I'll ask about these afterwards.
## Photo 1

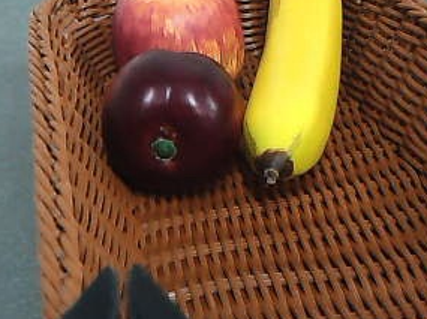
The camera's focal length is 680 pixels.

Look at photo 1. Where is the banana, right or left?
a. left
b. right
b. right
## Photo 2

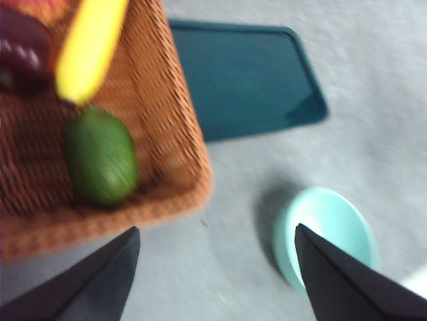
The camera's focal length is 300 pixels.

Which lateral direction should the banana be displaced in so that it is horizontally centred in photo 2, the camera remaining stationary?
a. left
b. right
b. right
